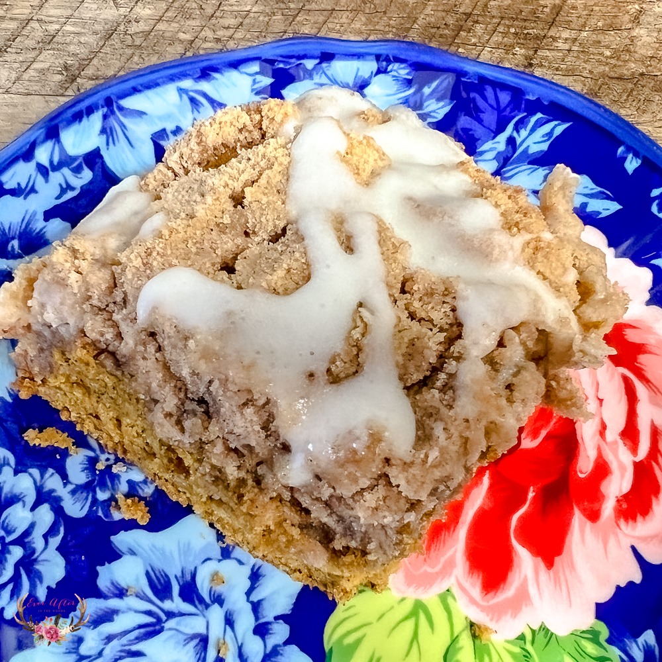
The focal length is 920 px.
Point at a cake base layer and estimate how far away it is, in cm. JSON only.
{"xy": [201, 481], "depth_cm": 18.0}
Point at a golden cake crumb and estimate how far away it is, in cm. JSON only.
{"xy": [50, 439], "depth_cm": 18.9}
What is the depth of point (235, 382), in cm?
16.0
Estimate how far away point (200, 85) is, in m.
0.21
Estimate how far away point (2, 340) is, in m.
0.19
